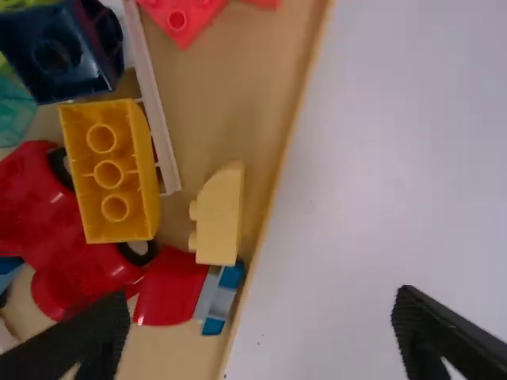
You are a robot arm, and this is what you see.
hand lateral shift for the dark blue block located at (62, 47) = 7.3 centimeters to the left
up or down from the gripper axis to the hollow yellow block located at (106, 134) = up
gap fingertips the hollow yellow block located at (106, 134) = 10.6 centimeters
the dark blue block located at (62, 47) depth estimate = 11.3 centimeters
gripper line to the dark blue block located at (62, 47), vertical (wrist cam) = 7.1 centimeters up
